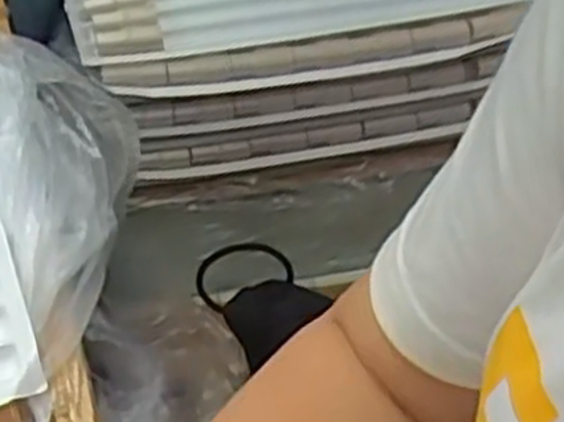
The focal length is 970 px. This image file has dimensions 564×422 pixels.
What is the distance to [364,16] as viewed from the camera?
914 mm

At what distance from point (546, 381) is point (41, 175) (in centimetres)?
39.1

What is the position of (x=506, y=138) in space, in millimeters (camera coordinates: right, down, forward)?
(69, -22, 298)

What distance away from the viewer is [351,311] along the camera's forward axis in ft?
1.334

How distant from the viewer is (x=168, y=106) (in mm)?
886

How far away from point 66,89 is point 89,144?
0.158ft

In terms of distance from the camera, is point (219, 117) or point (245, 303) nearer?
point (245, 303)

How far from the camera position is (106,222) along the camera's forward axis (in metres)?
0.589

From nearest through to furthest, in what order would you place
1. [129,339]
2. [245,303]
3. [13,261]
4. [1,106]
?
[13,261]
[1,106]
[245,303]
[129,339]

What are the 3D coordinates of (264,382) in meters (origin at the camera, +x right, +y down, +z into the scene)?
(-0.007, 0.071, 0.393)

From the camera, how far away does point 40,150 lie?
59.4cm

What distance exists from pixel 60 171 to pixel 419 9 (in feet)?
1.512

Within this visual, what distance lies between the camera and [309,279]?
109.1 cm

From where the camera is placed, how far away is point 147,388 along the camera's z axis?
0.874 metres

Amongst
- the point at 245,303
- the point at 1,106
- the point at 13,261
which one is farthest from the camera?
the point at 245,303

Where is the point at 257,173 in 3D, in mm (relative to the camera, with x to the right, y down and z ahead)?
(-25, -37, 966)

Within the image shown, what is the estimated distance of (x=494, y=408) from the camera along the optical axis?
0.282 m

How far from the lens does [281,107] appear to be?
3.044 ft

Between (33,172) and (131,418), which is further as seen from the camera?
(131,418)

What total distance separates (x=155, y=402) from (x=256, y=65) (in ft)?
1.051

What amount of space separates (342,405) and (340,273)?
28.38 inches

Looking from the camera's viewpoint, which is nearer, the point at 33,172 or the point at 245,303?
the point at 33,172

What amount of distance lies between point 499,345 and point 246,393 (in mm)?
136
